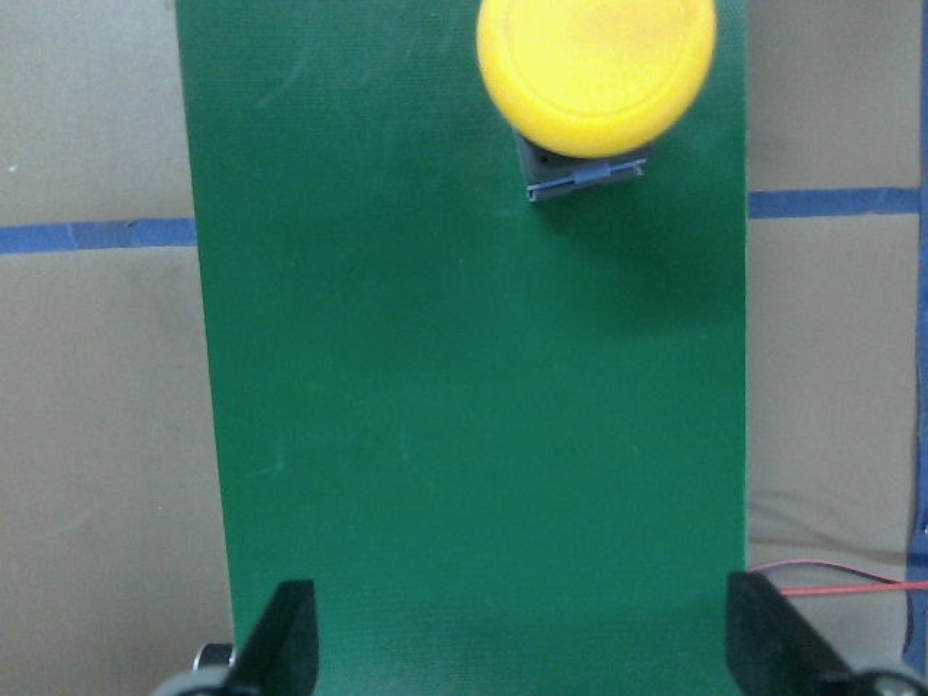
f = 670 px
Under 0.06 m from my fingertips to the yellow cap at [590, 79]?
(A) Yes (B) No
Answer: (B)
